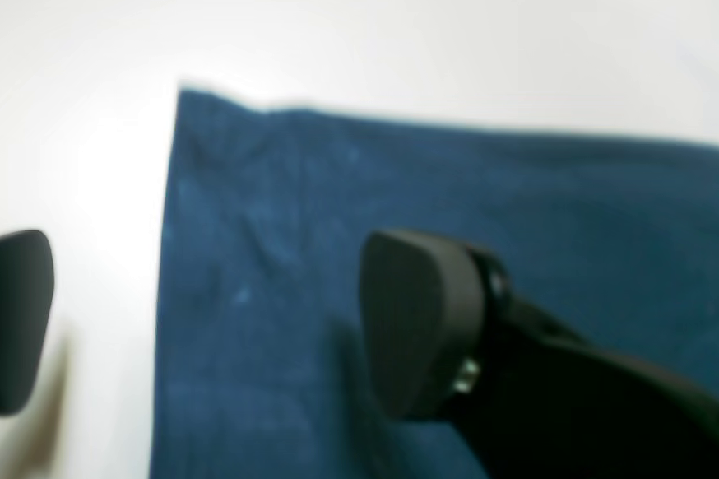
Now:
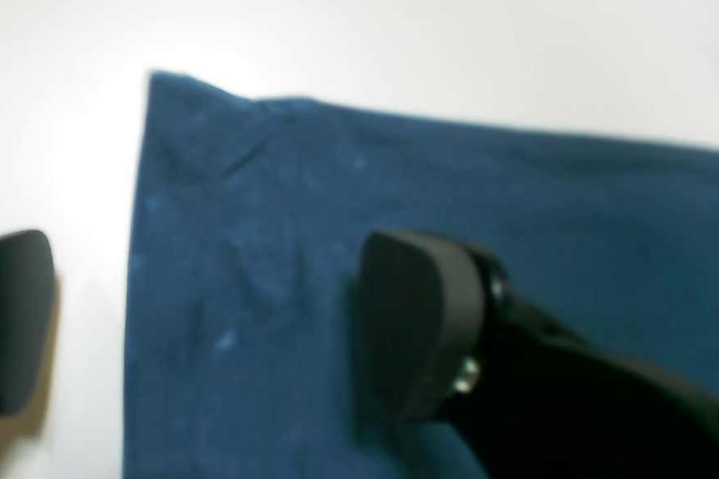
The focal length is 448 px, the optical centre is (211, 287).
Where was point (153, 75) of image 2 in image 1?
[181, 83]
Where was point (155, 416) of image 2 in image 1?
[178, 357]
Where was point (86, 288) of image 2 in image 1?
[125, 251]
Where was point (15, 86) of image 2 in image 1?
[73, 93]
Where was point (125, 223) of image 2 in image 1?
[159, 200]
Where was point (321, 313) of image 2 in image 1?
[322, 275]
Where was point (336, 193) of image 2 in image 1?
[336, 180]
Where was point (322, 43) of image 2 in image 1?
[325, 62]
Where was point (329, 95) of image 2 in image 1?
[331, 103]
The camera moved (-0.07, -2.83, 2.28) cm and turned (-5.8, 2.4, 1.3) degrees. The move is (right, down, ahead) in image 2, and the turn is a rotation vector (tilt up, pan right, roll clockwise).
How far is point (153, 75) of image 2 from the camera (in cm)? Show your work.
Same point in image 1: (181, 83)
Lens distortion: small
Without the rotation = (181, 83) rotated by (5.8, -2.4, -1.3) degrees = (155, 25)
Parallax in y = 25 - 75 = -50 px
Pixels from centre = 25 - 287 = -262 px
Depth = (focal length * move down - pixels from centre * move ahead) / parallax = (448 * (-2.83) - (-262) * 2.28) / (-50) = (-1267.84 - (-597.36)) / (-50) = -670.48 / (-50) = 13.4 cm
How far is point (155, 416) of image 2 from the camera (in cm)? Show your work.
Same point in image 1: (178, 357)
Lens distortion: small
Without the rotation = (178, 357) rotated by (5.8, -2.4, -1.3) degrees = (161, 312)
Parallax in y = 312 - 416 = -104 px
Pixels from centre = 312 - 287 = 25 px
Depth = (focal length * move down - pixels from centre * move ahead) / parallax = (448 * (-2.83) - 25 * 2.28) / (-104) = (-1267.84 - 57) / (-104) = -1324.84 / (-104) = 12.7 cm
